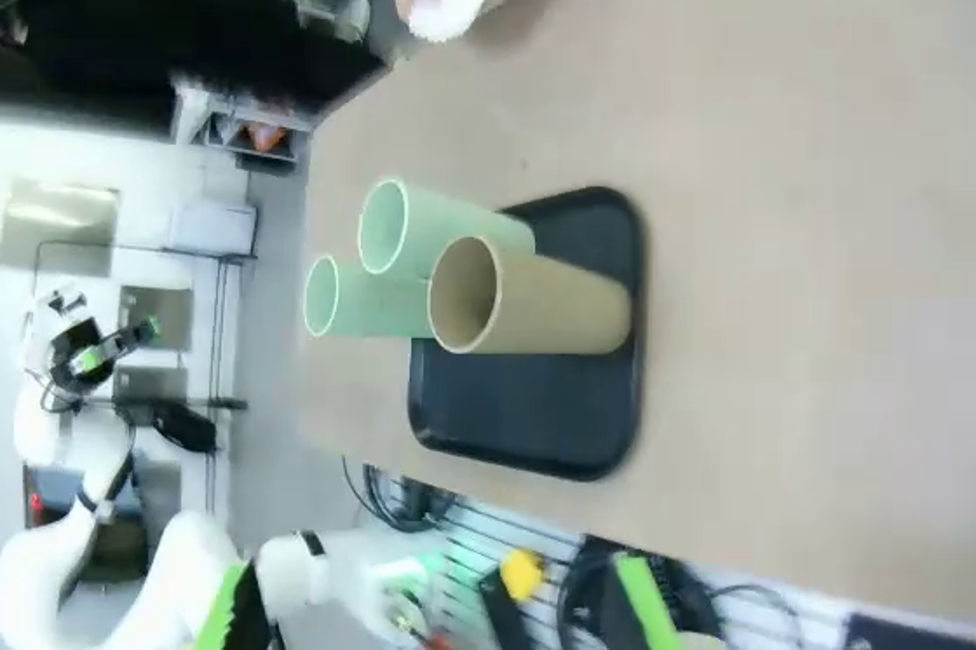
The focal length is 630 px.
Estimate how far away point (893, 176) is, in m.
0.32
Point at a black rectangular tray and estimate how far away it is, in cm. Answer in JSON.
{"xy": [548, 415], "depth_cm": 59.2}
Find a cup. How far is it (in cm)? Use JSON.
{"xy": [408, 223], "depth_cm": 51.4}
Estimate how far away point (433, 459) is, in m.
0.75
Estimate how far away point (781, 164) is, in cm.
39.1
